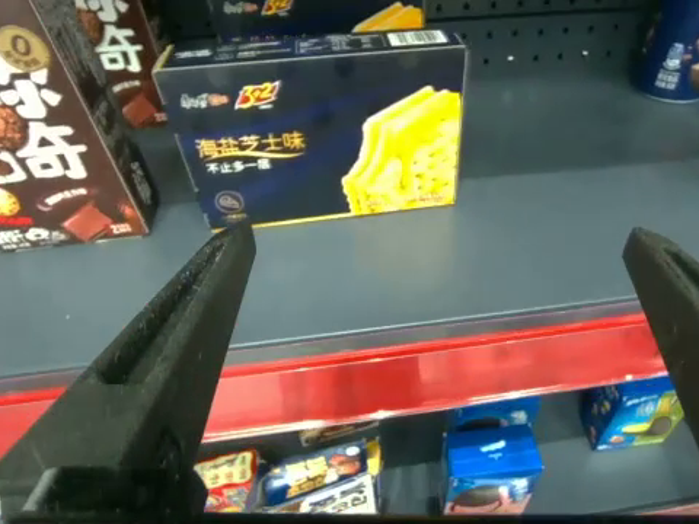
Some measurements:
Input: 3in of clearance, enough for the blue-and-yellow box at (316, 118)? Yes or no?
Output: no
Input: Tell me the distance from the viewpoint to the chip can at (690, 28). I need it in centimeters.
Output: 37.9cm
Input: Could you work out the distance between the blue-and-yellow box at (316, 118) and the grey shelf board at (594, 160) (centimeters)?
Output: 21.0cm
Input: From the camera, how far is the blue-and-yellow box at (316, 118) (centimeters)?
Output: 23.9cm
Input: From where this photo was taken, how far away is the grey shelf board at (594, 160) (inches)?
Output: 13.6in
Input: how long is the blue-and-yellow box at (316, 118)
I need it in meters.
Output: 0.146m
